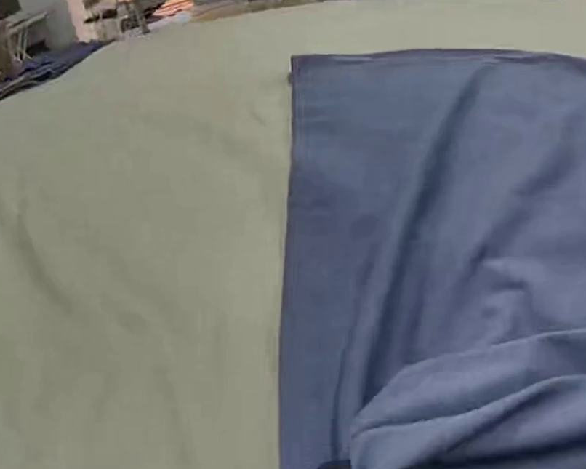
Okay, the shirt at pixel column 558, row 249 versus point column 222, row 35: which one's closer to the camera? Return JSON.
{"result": "shirt at pixel column 558, row 249"}

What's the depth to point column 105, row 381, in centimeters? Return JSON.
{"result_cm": 18.4}

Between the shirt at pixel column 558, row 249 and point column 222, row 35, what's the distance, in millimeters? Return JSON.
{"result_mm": 745}

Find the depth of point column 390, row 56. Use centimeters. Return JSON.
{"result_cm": 42.4}

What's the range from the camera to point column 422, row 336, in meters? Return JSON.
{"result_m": 0.172}

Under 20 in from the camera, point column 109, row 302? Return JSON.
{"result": true}

